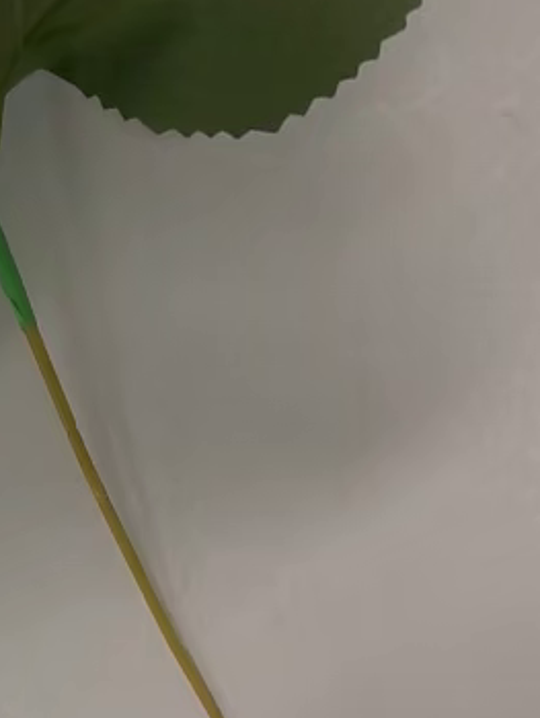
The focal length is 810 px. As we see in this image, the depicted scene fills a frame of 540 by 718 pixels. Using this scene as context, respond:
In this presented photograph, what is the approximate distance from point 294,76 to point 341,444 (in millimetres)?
85

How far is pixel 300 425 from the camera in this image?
0.198 metres

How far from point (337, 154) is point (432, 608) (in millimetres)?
115

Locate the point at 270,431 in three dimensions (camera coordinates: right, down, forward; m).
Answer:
(0.000, 0.018, 0.200)

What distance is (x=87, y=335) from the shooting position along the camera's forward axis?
204 millimetres

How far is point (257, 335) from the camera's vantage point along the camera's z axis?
194 mm

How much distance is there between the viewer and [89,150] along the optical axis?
7.51 inches

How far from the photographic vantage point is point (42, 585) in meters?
0.227

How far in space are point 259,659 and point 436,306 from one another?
109 millimetres

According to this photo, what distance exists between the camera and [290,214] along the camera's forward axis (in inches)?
7.29

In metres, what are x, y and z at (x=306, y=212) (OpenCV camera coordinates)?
(0.008, -0.033, 0.184)

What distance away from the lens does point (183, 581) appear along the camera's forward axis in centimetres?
21.7

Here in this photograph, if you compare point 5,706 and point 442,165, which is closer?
point 442,165

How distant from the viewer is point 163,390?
203 mm

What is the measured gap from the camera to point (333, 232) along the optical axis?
18.4cm

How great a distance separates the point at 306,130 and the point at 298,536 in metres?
0.100

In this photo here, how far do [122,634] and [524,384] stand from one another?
13.0cm

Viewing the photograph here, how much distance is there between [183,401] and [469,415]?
0.229 feet

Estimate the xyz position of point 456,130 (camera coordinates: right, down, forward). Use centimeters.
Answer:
(4.0, -4.9, 17.3)
